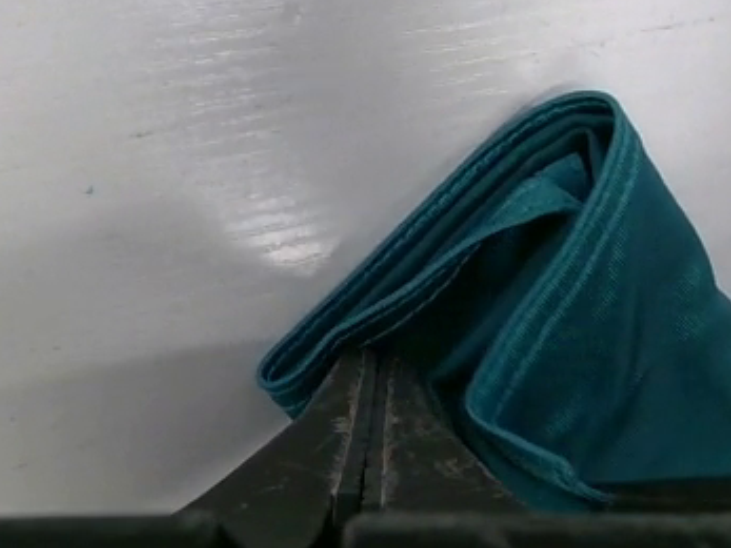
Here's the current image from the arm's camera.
the surface at x=327, y=462 range from camera - 0.093 m
distance from camera to the surface at x=68, y=534 - 0.035 m
point-to-point distance the surface at x=609, y=393–the surface at x=451, y=412 - 0.037 m
which farther the surface at x=609, y=393 or the surface at x=420, y=412 - The surface at x=609, y=393
estimated depth of the surface at x=91, y=492 - 0.141 m
straight-line distance the surface at x=310, y=378 to the surface at x=420, y=412 - 0.041 m
the surface at x=310, y=378 depth from viewpoint - 0.148 m
sensor-to-surface at x=451, y=412 distance - 0.154 m
